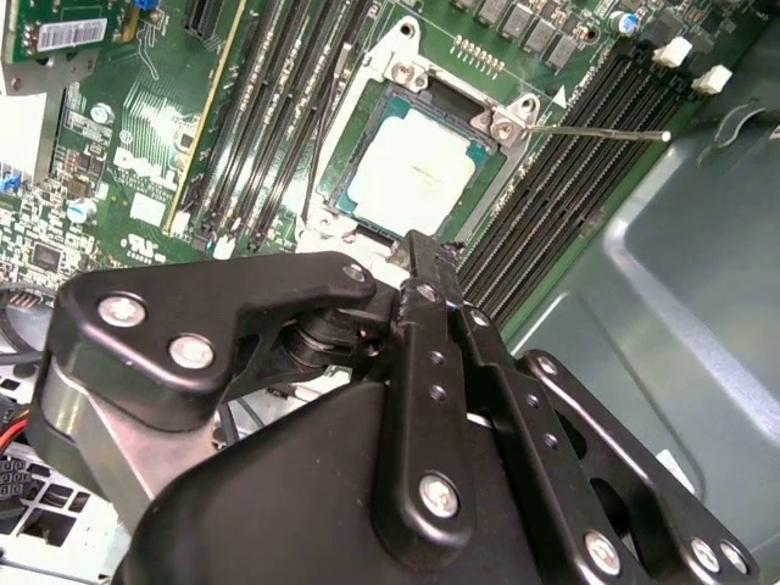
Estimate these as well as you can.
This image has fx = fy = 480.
If I poke the right side of the lever, as seen in the image, does it move closer to the cpu?
[a] yes
[b] no
a
Which direction, left or right, would the cpu need to go to end up on the other side of the lever as seen by the camera?
[a] left
[b] right
b
